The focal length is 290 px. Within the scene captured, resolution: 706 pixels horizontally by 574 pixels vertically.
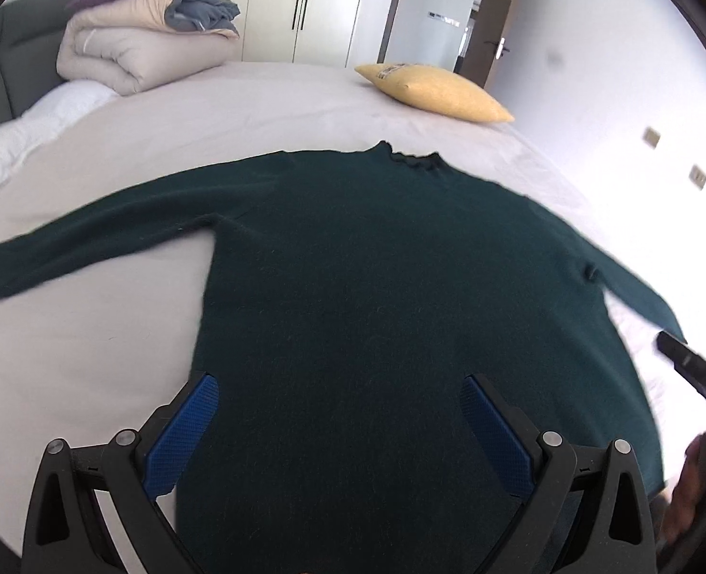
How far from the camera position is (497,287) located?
0.323 m

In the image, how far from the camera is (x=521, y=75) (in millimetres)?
1654

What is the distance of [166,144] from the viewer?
427 millimetres

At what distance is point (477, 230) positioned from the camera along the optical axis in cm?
38.5

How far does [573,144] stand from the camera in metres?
1.394

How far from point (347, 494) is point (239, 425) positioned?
89 millimetres

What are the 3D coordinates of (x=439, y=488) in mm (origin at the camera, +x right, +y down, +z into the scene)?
(66, 149, 174)

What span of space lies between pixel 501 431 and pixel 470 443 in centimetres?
15.1

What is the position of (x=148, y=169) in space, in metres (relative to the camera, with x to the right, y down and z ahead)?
(-0.331, -0.195, 0.367)

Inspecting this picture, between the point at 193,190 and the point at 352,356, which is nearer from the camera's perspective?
the point at 352,356

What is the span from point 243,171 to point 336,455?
1.296 feet

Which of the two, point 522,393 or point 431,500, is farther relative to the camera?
point 522,393

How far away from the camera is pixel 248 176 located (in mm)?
393

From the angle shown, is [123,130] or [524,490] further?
[123,130]

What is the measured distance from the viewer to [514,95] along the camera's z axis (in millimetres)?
1821

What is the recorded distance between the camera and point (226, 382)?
19.8 cm

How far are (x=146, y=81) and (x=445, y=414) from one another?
4.004 feet

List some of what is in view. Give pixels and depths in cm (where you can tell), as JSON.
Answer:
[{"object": "white bed", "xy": [86, 355]}, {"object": "yellow pillow", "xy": [434, 93], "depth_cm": 74.1}, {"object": "dark green long-sleeved sweater", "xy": [396, 279], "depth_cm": 30.1}]
